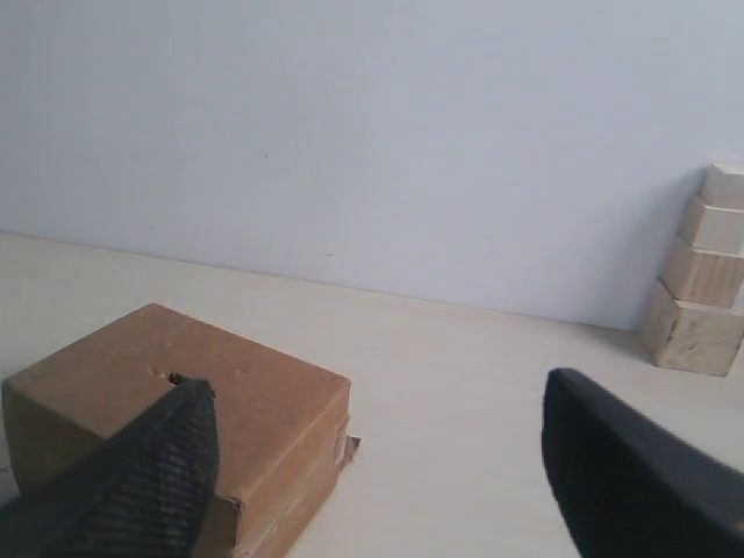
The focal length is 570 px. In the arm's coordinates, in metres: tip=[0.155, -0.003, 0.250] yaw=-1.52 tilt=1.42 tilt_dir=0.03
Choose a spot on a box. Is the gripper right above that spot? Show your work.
Box: pixel (245, 407)
Spot straight below the gripper: below the image
Offset right in the image ≈ -0.057 m
Offset up in the image ≈ 0.197 m
Image right, in the arm's axes = (cos(yaw), sin(yaw)) = (cos(-1.52), sin(-1.52)) = (0.051, -0.999)
Image up, in the arm's axes = (-sin(yaw), cos(yaw)) = (0.999, 0.051)
Move = offset right × image right + offset up × image up = -0.057 × (0.051, -0.999) + 0.197 × (0.999, 0.051) = (0.194, 0.067) m
New position = tip + move = (0.155, -0.003) + (0.194, 0.067) = (0.349, 0.064) m
Length of the move = √(0.194² + 0.067²) = 0.205 m
Lined up (within 0.02 m)? 0.205 ≥ 0.02, so no
